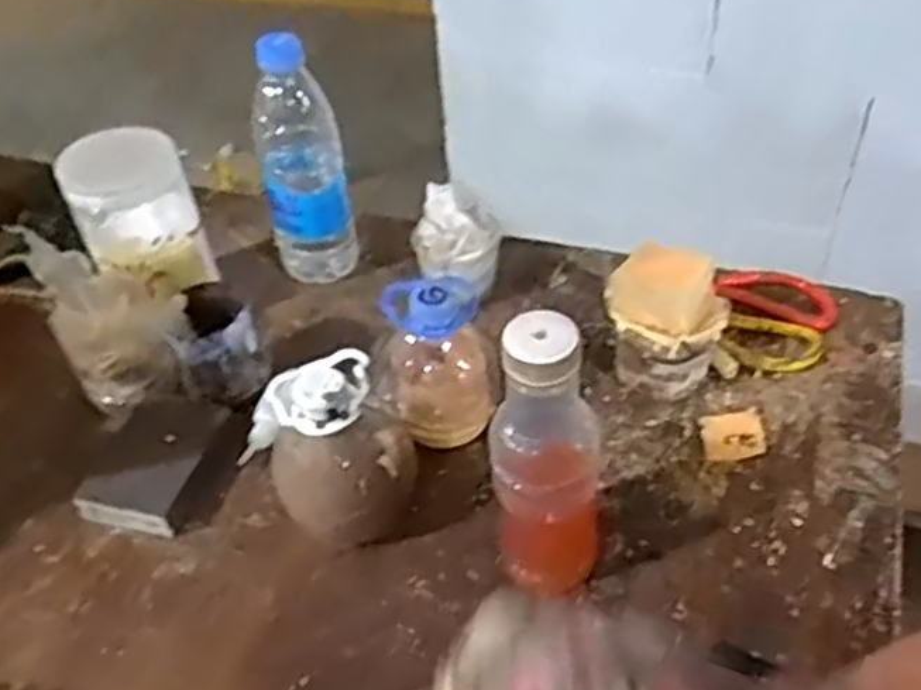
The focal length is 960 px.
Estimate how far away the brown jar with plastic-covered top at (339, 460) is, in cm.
63.2
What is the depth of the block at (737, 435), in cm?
71.4
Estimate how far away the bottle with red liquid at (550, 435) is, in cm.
56.7
